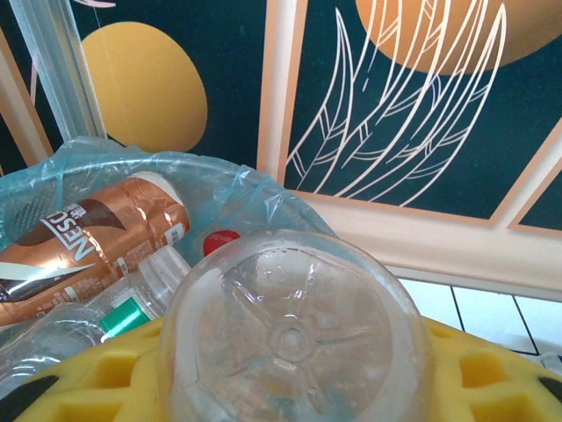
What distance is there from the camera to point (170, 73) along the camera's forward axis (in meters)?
0.419

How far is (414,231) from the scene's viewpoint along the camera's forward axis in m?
0.543

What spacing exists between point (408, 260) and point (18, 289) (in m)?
0.533

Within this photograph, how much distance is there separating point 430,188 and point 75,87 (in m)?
0.483

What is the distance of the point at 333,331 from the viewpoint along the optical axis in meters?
0.074

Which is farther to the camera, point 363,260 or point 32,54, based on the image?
point 32,54

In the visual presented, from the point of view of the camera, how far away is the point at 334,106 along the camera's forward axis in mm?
423

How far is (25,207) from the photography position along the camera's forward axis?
0.230 m

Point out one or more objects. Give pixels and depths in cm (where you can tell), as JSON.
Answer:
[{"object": "red cap", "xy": [220, 240]}, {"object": "brown-labelled bottle", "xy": [89, 238], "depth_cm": 20.4}]

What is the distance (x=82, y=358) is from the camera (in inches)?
2.76

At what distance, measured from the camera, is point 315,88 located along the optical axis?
0.410m

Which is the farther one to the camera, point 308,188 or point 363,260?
point 308,188

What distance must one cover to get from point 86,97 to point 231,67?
0.638 ft

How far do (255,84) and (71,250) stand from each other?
294mm

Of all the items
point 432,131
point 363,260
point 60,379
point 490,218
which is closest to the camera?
point 60,379

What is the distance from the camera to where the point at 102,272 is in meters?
0.205

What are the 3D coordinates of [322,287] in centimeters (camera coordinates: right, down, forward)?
(1.0, 1.7, 8.1)

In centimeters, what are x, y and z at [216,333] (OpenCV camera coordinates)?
(-1.3, 2.5, 7.1)
